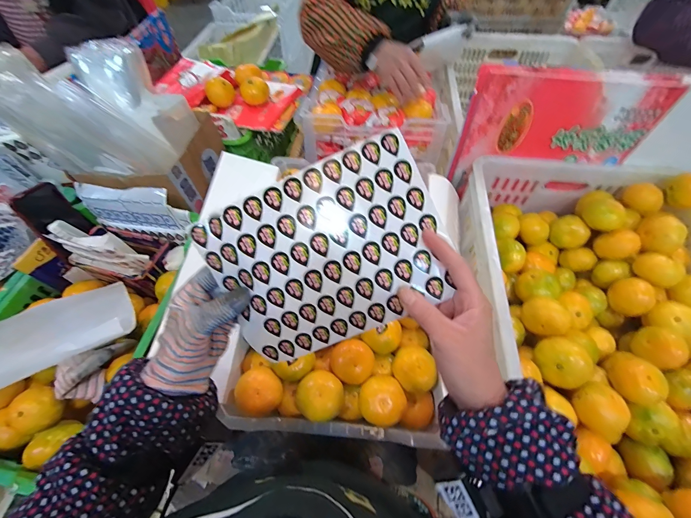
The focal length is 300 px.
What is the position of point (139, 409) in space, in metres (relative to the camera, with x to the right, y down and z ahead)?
(-0.181, 0.133, 0.260)

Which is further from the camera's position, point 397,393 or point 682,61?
point 682,61

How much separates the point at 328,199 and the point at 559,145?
1.860ft

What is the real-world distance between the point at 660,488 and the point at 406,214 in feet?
1.920

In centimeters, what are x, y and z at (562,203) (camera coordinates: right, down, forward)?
(50.9, -13.1, 69.4)

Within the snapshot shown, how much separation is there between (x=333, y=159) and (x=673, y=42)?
4.212 feet

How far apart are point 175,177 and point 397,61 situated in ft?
1.751

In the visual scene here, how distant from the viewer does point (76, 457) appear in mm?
268

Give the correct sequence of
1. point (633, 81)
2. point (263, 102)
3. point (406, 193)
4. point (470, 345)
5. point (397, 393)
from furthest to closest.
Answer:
point (263, 102) → point (633, 81) → point (397, 393) → point (406, 193) → point (470, 345)

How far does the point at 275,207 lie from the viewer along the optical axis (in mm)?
278

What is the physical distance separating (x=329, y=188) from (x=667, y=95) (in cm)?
63.3

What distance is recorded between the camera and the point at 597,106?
52.4cm

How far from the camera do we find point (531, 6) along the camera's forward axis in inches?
57.26

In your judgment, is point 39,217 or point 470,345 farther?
point 39,217

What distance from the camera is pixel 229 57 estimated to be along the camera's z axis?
1158mm

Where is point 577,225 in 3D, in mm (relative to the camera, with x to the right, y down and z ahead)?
(472, -69, 603)

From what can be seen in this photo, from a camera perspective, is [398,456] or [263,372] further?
[398,456]

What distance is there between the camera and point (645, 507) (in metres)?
0.384

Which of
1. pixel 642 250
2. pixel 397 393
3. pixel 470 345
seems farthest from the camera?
pixel 642 250

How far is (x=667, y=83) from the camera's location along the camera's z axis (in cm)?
49.2

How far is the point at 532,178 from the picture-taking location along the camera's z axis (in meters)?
0.643

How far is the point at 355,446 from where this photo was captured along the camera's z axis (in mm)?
612

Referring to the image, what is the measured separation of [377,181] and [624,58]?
1.357 metres
